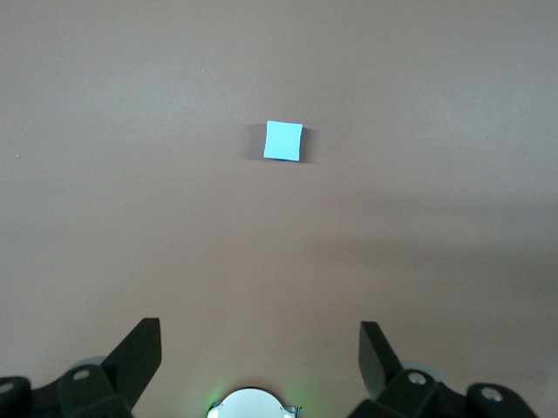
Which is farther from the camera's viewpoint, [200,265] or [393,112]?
[200,265]

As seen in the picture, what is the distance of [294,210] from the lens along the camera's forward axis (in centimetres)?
64.0

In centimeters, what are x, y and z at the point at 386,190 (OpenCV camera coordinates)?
(19.5, -4.2, 62.9)

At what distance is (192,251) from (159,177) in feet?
0.506

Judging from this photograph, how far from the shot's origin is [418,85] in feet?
1.941

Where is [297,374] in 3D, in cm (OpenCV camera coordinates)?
(3.4, 33.9, 70.7)

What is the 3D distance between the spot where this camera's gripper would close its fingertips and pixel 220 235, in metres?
0.500

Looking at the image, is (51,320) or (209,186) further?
(51,320)

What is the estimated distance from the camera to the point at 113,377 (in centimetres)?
11.2

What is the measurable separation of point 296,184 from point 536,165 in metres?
0.440

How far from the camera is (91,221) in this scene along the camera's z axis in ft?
2.140

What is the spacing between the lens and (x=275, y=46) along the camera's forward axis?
58.4 centimetres

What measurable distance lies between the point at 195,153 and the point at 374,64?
35.6 cm

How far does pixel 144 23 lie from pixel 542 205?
79.3cm

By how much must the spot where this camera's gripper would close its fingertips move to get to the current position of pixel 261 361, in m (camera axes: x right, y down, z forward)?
(-0.033, 0.250, 0.539)

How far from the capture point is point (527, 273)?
0.651 meters

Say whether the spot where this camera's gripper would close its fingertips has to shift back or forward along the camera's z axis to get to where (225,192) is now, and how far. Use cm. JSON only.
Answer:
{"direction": "forward", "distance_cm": 47.2}

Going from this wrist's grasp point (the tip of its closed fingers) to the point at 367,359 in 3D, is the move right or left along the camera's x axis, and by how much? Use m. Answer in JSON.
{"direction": "right", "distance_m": 0.045}

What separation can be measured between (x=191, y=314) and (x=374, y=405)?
25.78 inches

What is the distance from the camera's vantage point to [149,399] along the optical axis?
0.728 metres

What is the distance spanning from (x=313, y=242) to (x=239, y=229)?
0.144m

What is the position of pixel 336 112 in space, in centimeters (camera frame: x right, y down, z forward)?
(9.9, -17.9, 60.5)

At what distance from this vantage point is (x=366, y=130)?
610 mm

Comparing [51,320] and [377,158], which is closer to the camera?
[377,158]

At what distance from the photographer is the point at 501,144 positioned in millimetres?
607
